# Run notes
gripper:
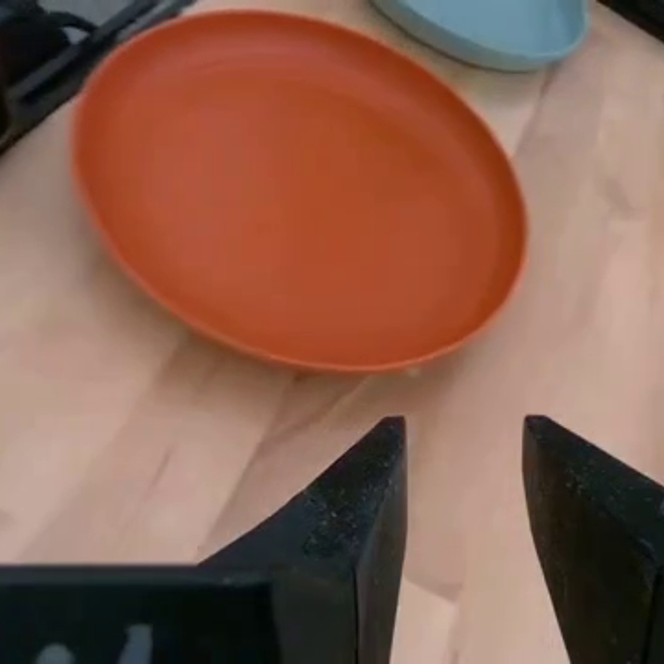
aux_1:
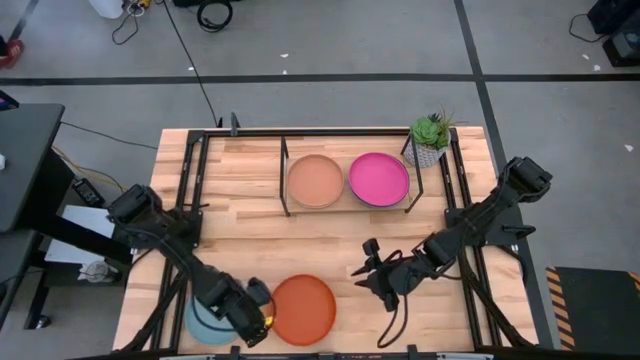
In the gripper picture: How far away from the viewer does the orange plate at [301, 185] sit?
27.4 cm
